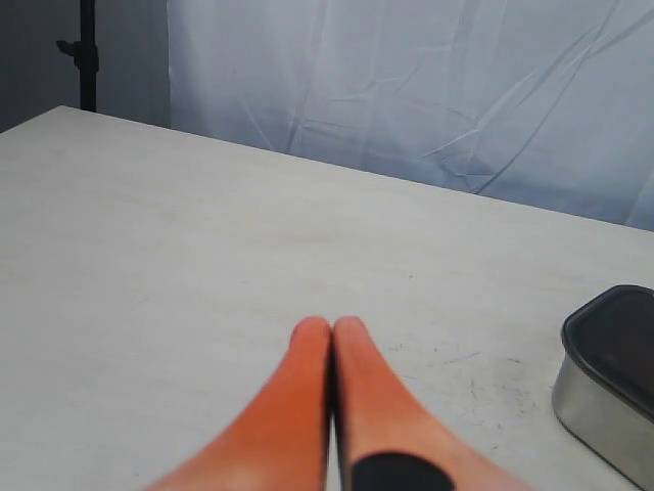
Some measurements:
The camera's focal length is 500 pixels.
| Distance (the lunch box @ <598, 414>, the black stand @ <85, 51>) | 75.1 centimetres. |
| the surface at <625, 278> vs the black stand @ <85, 51> closest | The surface at <625, 278>. |
| the surface at <57, 445> to the surface at <517, 204> dist | 67.2 centimetres. |
| the lunch box @ <598, 414> camera depth | 33.7 centimetres. |
| nearer to lens (the surface at <383, 204> / the surface at <227, 273>) | The surface at <227, 273>. |
| the surface at <597, 419> to the surface at <227, 273> straight line | 30.5 centimetres. |
| closer to viewer the surface at <597, 419> vs the surface at <57, 445> | The surface at <57, 445>. |
